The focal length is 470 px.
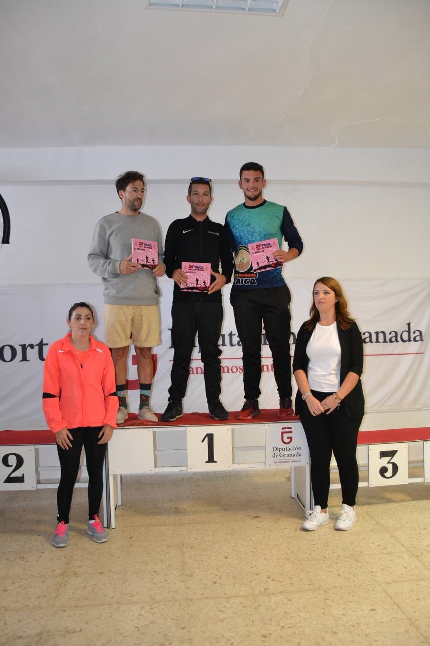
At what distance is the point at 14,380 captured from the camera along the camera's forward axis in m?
3.96

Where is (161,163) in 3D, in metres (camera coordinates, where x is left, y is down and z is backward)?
(0.45, -1.36, -4.00)

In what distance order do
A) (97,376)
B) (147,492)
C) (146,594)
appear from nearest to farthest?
(146,594) → (97,376) → (147,492)

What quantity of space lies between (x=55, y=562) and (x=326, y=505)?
5.29ft

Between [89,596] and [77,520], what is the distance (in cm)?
101

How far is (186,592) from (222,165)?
3.22 meters

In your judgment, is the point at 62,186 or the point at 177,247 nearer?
the point at 177,247

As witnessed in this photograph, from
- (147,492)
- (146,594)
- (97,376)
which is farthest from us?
(147,492)

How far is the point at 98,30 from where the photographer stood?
8.04 ft

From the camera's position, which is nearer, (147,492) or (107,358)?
(107,358)

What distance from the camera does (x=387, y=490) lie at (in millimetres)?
3609

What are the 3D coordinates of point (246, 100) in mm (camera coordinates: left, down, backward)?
(-221, -1544, -3264)

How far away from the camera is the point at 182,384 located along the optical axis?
3.03 m

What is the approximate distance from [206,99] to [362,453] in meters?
3.41

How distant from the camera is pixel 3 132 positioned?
3.65 meters

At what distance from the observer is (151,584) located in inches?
90.5

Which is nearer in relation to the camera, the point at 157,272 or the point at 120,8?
the point at 120,8

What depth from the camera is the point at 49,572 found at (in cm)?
243

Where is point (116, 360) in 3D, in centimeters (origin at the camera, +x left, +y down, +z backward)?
(64, 24, -302)

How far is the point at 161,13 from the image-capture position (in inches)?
91.9

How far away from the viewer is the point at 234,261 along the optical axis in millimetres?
3082

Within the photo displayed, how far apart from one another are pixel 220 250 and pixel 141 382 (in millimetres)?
1022

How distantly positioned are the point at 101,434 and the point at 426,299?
319 cm
